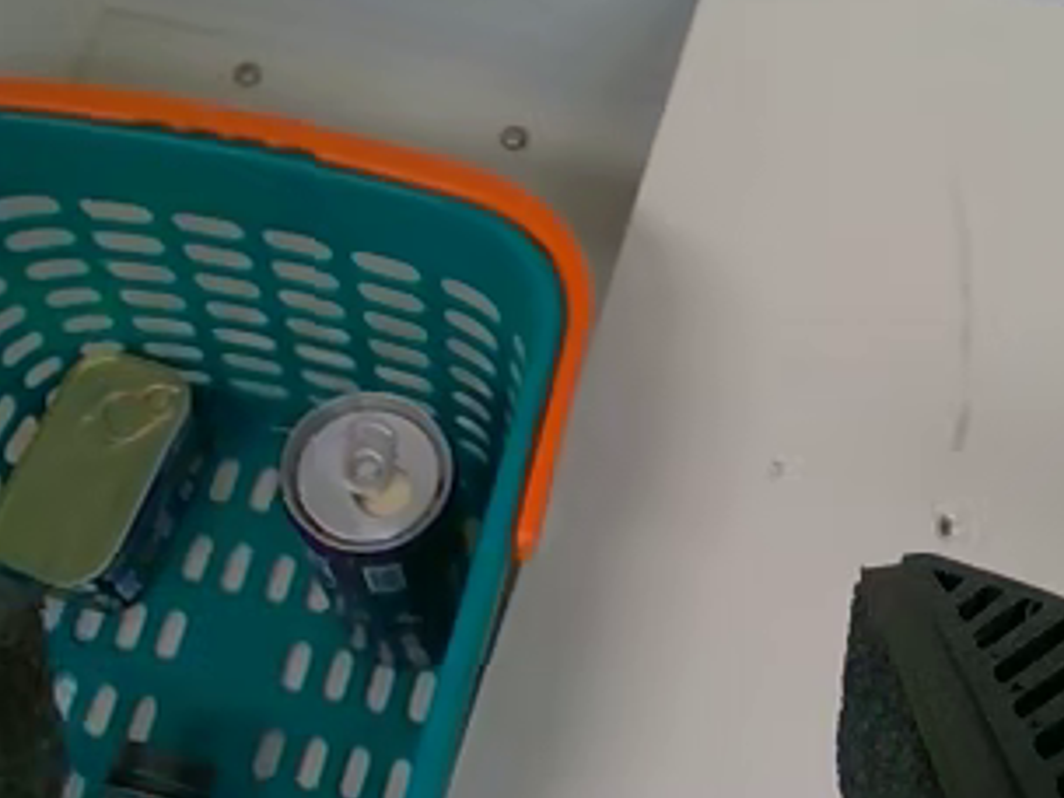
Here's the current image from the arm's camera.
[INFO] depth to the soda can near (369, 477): 43.2 centimeters
